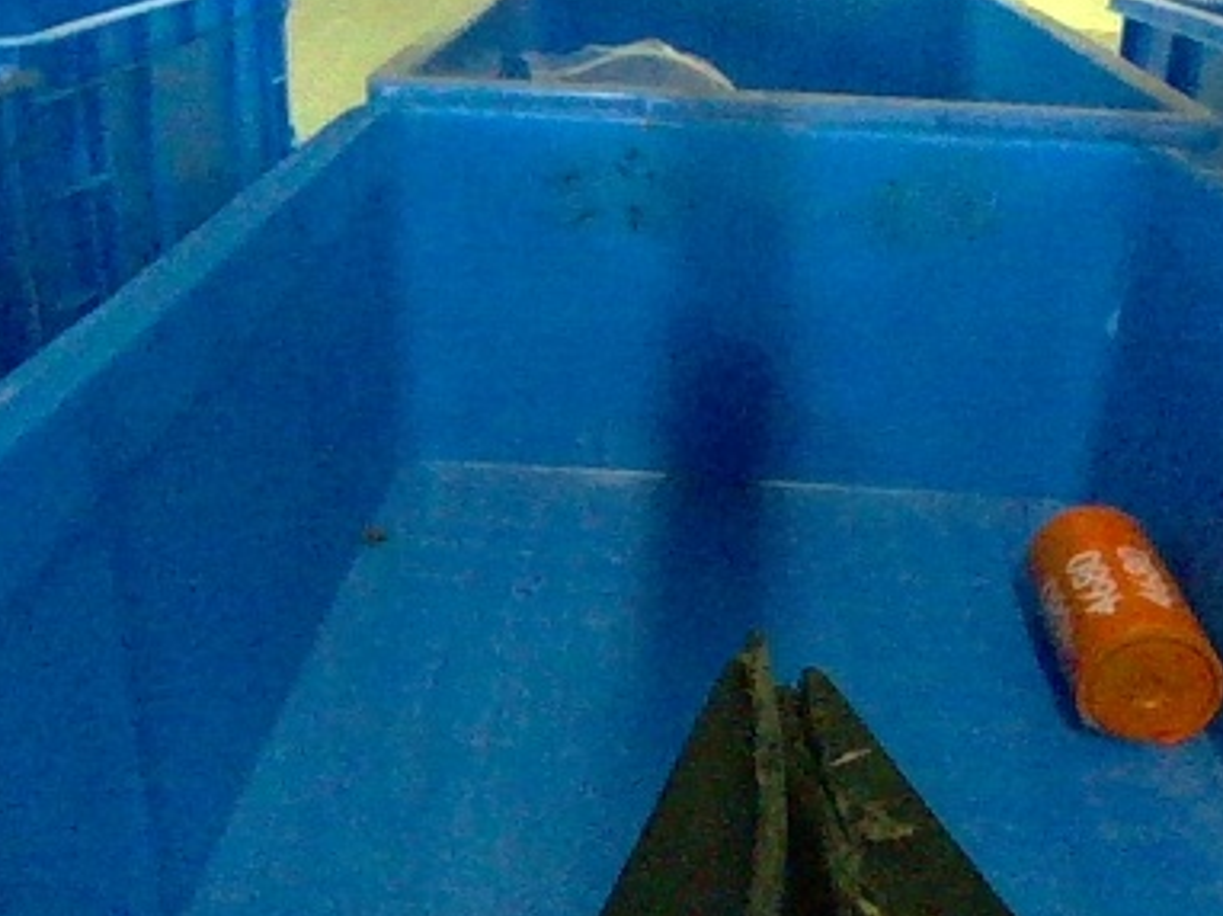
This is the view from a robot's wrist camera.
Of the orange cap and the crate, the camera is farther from the orange cap.
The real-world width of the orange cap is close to 46 mm.
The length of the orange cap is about 89 mm.
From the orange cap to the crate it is 325 mm.
